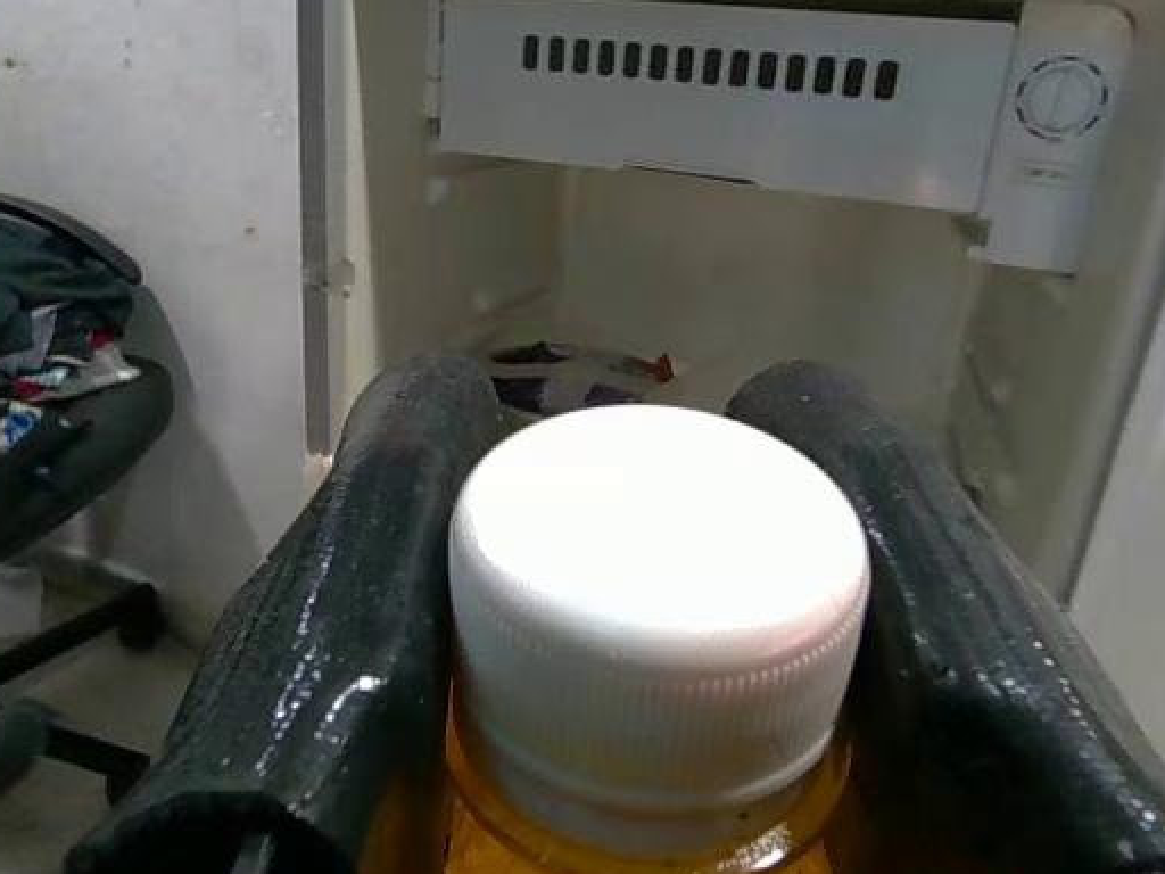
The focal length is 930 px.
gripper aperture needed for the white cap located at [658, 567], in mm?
26mm
